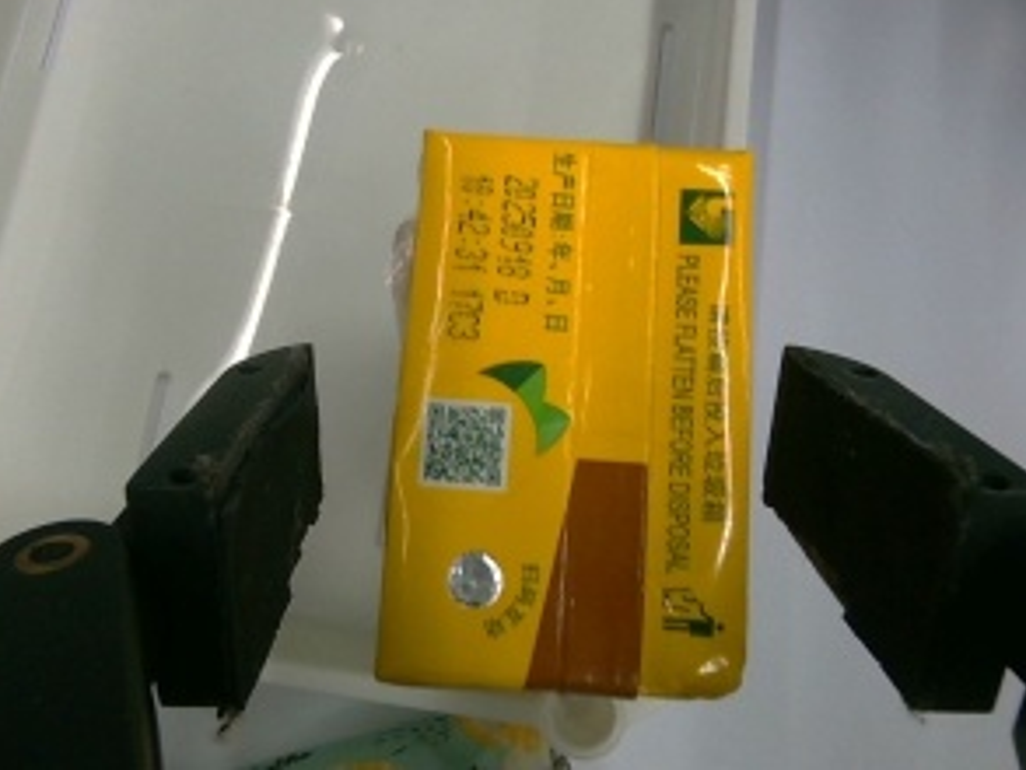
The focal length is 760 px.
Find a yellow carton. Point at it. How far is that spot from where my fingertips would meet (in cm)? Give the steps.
Where the fingertips would meet: pixel (544, 400), depth ≈ 11.4 cm
Yellow carton: pixel (565, 572), depth ≈ 8.6 cm
Forward = object depth − fingertip depth = 8.6 − 11.4 = -2.8 cm
Right of the fingertips ≈ 0.0 cm
Down from the fingertips ≈ 1.8 cm
Distance = √(forward² + right² + down²) = √((-2.8)² + 0.0² + 1.8²) = 3.3 cm
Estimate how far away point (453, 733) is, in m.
0.17
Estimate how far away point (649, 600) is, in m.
0.09
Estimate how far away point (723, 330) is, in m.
0.09
